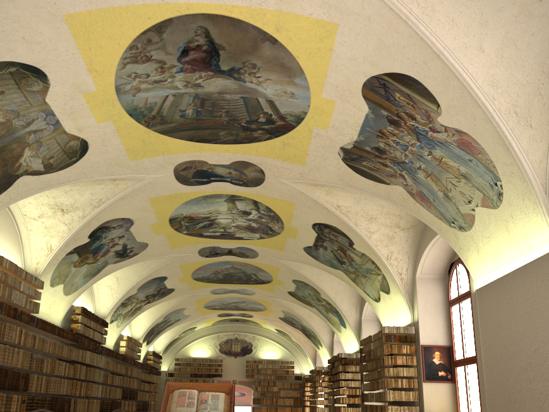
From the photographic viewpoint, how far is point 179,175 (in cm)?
1493

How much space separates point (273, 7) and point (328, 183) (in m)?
6.05

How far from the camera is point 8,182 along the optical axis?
1179 cm

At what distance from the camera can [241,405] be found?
41312 millimetres

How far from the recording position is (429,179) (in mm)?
11295

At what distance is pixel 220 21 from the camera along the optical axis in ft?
30.1

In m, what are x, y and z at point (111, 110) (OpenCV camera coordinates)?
(-3.30, -1.92, 11.34)

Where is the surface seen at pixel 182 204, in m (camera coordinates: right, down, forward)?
(-2.78, -0.05, 16.93)

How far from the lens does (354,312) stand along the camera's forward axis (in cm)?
2359

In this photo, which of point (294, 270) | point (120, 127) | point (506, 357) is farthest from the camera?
point (294, 270)

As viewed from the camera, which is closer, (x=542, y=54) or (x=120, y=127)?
(x=542, y=54)

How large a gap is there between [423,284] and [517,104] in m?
8.34

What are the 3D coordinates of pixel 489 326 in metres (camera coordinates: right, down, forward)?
(4.17, 2.34, 10.91)

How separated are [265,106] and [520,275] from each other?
5.78 metres

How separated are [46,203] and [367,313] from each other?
13864 millimetres

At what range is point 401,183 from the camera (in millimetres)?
12166

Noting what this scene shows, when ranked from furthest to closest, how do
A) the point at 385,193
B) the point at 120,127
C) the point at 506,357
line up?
the point at 385,193
the point at 120,127
the point at 506,357

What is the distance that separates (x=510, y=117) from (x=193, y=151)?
744cm

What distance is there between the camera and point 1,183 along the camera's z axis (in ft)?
38.2

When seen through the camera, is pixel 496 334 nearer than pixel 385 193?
Yes

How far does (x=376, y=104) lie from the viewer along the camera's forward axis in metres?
10.3

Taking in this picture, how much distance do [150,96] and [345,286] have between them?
46.6ft

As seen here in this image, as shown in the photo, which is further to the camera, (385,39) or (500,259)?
(500,259)
